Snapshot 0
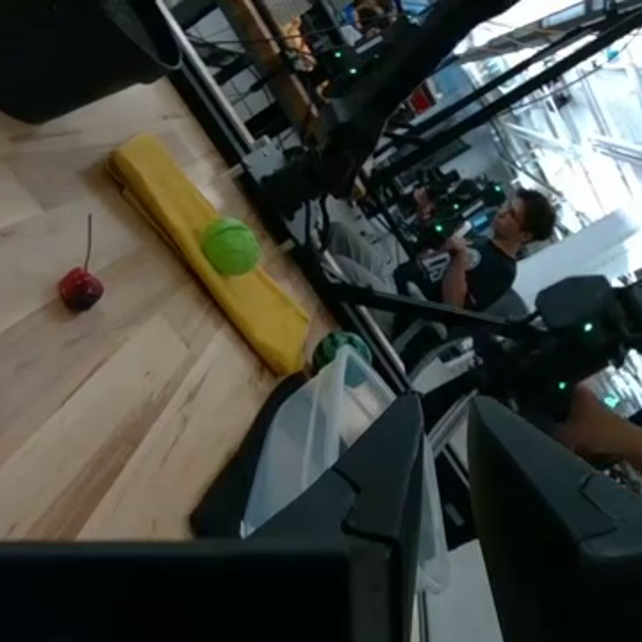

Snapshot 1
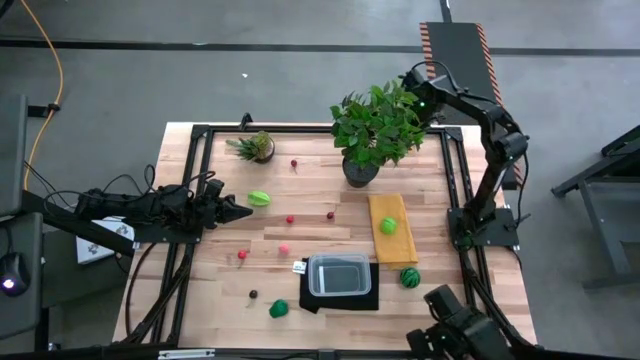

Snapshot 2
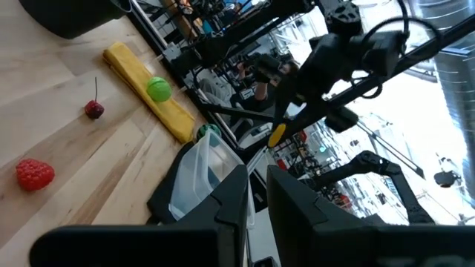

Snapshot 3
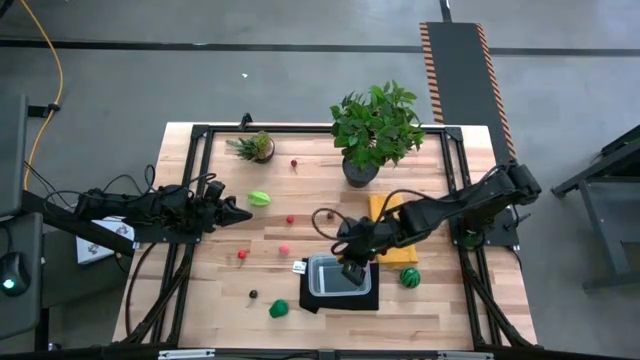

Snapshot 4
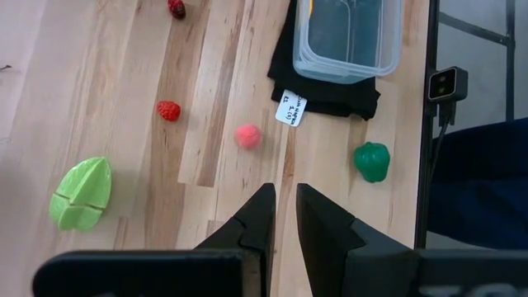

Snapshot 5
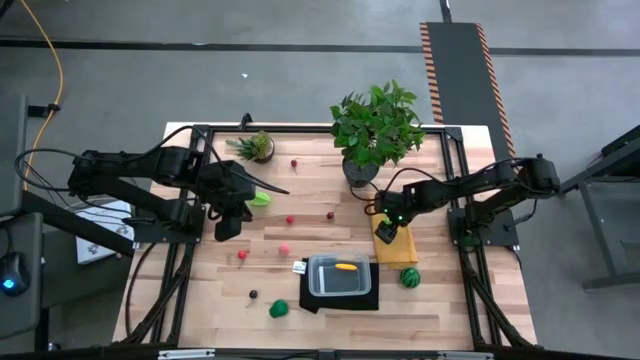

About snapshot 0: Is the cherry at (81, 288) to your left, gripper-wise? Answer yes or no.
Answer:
Yes
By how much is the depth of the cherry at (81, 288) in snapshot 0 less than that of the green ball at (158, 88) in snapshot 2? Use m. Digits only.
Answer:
0.162
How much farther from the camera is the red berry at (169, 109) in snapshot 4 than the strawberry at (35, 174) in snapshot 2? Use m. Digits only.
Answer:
0.114
